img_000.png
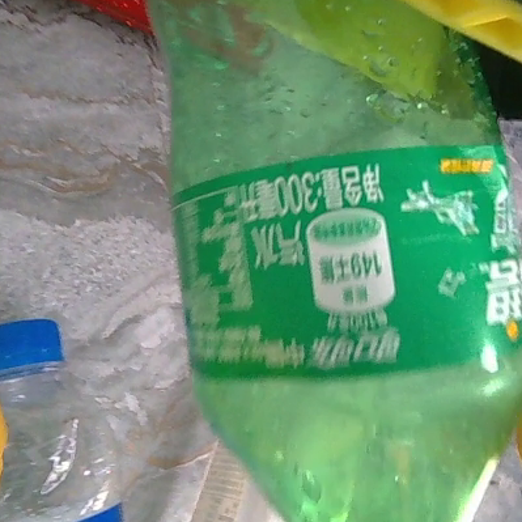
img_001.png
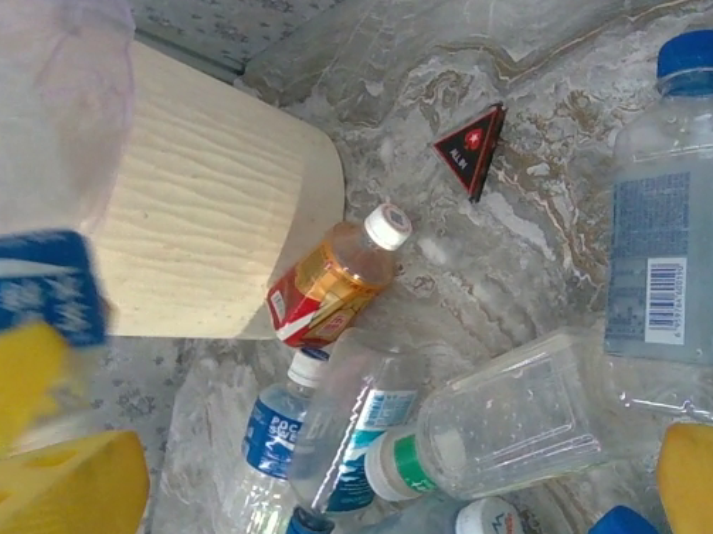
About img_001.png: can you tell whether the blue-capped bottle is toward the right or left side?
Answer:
right
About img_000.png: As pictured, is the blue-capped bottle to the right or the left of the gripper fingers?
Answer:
left
